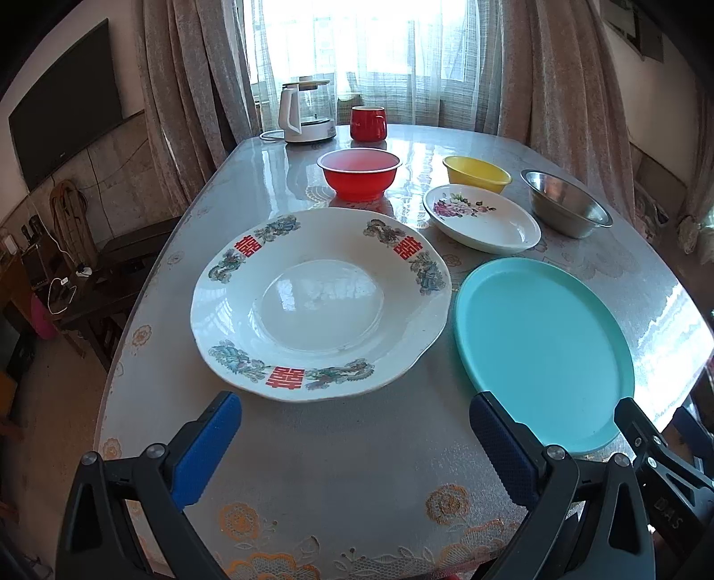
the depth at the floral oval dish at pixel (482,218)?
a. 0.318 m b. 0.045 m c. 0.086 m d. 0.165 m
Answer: a.
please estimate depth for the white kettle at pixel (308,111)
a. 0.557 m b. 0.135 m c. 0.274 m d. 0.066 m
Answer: a.
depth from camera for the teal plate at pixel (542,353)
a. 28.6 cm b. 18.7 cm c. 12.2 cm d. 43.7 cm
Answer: b.
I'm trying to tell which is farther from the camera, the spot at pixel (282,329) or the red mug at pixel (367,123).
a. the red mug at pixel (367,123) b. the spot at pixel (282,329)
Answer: a.
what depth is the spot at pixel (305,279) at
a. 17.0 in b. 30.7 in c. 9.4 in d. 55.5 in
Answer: c.
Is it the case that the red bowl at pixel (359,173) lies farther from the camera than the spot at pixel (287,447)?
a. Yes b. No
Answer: a.
